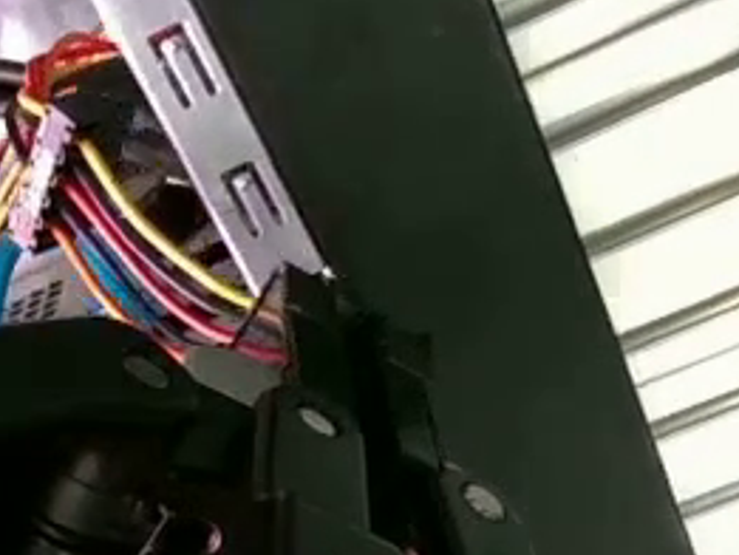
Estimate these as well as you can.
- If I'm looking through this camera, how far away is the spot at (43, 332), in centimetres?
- Looks like 10.6 cm.
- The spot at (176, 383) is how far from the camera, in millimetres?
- That's 112 mm.
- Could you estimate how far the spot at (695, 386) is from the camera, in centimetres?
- Around 40.7 cm.
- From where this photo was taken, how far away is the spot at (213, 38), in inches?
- About 6.2 in.
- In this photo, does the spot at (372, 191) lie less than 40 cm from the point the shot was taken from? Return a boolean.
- true
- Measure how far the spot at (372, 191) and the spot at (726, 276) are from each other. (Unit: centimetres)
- Around 25.0 cm, point to point.
